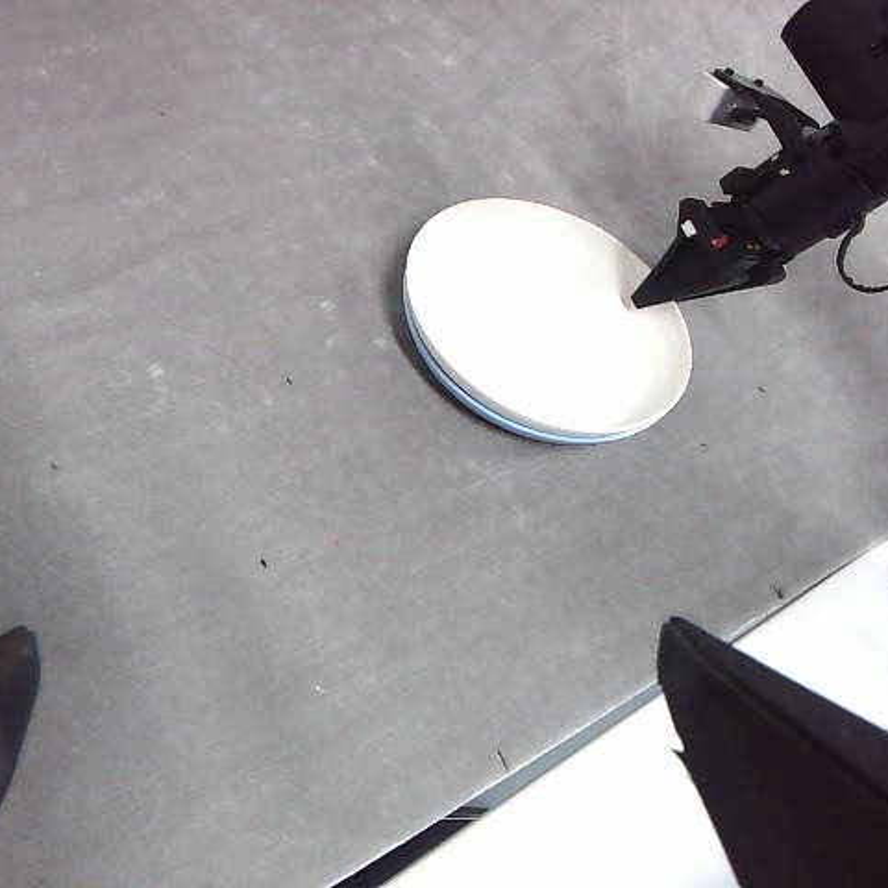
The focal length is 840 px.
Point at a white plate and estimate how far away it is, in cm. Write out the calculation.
Location: (526, 322)
Edge pixels: (410, 257), (681, 393)
Size in the image = sqrt((681 - 410)^2 + (393 - 257)^2) = 303 px
Physical size ≈ 19.9 cm
Depth = focal length * physical size / size in the image = 840 * 19.9 / 303 = 55.2 cm
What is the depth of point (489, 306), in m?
0.577
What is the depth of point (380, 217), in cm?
60.4
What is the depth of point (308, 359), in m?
0.524
